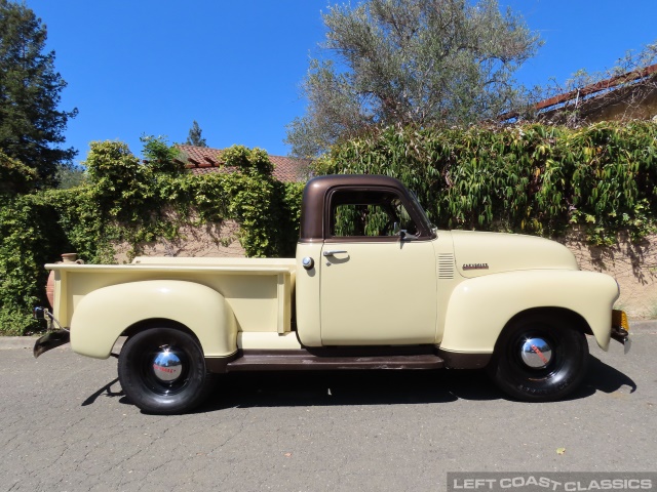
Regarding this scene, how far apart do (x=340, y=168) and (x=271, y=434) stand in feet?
13.2

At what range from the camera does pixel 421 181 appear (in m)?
5.93

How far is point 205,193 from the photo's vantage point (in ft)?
20.8

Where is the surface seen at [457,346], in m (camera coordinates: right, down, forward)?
(1.04, 0.81, 3.35)

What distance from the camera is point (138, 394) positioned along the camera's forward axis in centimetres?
346

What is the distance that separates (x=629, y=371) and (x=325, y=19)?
34.0 feet

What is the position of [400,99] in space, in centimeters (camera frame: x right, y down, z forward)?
(186, -377, 1071)

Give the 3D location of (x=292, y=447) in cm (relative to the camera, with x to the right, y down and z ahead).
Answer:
(-26, 144, 296)

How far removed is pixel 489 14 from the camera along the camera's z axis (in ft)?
35.9

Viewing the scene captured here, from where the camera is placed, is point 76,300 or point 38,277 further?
point 38,277

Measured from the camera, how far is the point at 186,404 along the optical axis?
11.4 ft

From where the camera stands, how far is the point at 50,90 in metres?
26.6

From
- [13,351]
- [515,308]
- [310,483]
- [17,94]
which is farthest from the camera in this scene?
[17,94]

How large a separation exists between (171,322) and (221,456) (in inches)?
44.8

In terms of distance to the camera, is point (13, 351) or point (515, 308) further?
point (13, 351)

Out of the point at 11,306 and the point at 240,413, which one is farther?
the point at 11,306

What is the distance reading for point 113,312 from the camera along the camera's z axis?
335 cm

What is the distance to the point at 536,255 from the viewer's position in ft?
12.1

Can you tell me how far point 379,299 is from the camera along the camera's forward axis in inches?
134

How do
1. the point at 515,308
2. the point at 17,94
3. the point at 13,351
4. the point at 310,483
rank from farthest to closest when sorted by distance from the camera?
the point at 17,94 > the point at 13,351 > the point at 515,308 > the point at 310,483

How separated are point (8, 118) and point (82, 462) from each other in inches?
1124

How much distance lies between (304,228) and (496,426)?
2.16 m

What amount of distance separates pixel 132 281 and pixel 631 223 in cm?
640
